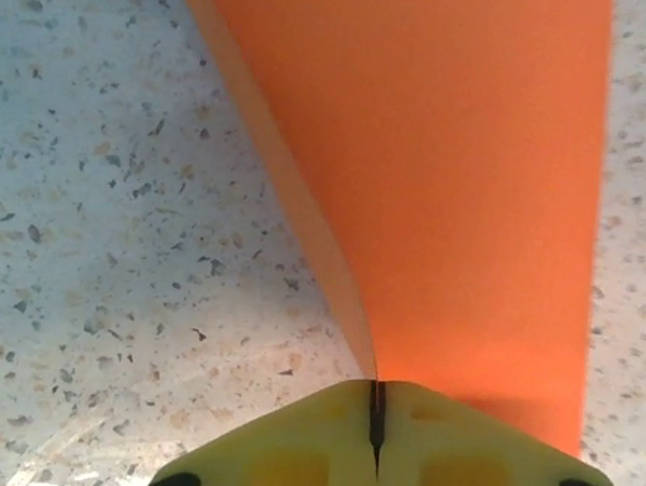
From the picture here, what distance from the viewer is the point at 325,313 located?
0.443ft

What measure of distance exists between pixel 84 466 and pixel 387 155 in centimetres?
9.2

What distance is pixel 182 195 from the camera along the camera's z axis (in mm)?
125

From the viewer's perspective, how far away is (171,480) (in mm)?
65

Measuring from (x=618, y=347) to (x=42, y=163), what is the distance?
0.486 ft

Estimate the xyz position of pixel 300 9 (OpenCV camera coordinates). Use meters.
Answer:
(-0.004, -0.041, 0.098)

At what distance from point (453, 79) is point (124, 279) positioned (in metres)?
0.079

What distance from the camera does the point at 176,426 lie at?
5.21 inches

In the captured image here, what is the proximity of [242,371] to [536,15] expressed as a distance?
0.096 m

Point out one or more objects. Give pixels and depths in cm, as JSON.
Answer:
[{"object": "paper", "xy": [446, 144], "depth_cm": 10.4}]

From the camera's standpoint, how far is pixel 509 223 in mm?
109

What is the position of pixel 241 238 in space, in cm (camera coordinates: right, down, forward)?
(-1.8, -0.1, 12.9)

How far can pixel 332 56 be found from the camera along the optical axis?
10.0cm

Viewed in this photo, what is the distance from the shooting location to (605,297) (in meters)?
0.149

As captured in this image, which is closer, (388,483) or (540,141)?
(388,483)

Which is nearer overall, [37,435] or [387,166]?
[387,166]

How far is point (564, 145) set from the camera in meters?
0.107

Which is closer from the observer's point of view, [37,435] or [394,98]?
[394,98]
